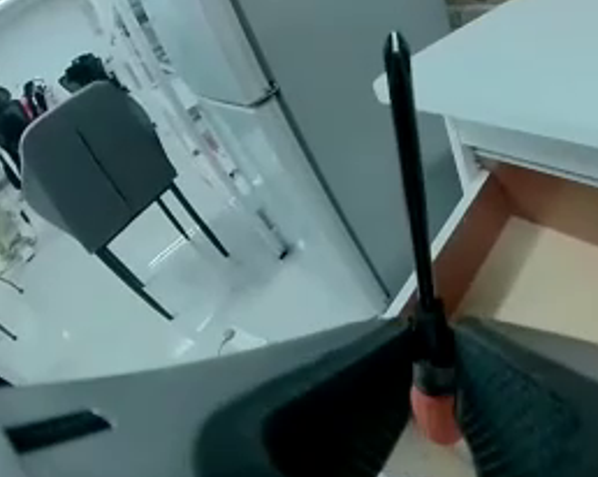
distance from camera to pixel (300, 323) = 1.24 metres
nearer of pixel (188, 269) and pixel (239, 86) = pixel (239, 86)
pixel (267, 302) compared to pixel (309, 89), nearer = pixel (309, 89)
